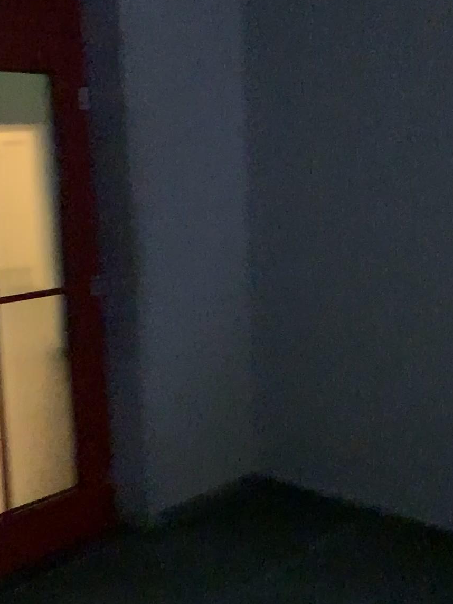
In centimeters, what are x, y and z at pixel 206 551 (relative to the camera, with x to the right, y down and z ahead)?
(-8, 104, 349)

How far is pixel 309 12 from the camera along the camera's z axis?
3.60m

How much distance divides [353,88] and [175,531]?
2042 millimetres

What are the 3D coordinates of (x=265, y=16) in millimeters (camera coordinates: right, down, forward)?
(174, -1262, 3754)

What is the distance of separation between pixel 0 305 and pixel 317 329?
4.60 feet

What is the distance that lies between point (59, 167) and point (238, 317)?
3.81ft

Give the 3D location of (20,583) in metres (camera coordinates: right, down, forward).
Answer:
(-0.80, 1.09, 3.23)

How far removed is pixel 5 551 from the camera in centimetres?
334

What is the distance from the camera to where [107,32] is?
3389mm

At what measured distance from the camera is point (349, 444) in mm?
3760

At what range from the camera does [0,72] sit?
316 cm

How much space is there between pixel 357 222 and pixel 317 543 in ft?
4.45

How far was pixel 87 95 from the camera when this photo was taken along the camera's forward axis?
11.3 ft

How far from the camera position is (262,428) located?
413 centimetres

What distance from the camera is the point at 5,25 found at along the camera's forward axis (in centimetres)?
316

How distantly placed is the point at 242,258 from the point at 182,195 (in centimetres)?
47

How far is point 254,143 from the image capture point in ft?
12.8

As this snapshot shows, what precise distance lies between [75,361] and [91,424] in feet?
0.94
